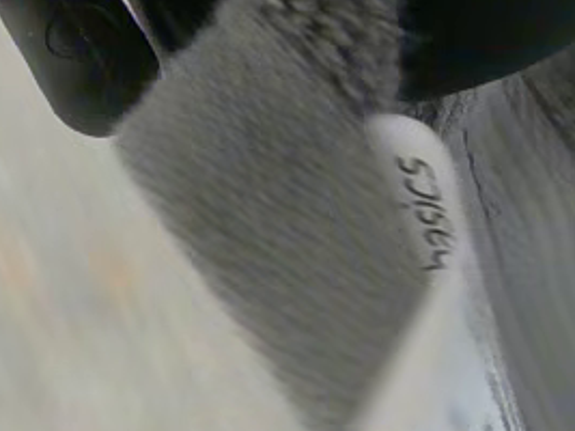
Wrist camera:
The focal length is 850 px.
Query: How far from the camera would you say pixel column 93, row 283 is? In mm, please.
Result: 553
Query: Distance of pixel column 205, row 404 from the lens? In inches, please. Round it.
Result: 22
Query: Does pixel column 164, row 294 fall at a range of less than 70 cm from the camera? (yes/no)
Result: yes
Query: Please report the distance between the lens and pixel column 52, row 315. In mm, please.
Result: 550
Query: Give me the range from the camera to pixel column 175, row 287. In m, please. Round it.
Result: 0.56
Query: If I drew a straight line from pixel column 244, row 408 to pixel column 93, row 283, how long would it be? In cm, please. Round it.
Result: 12
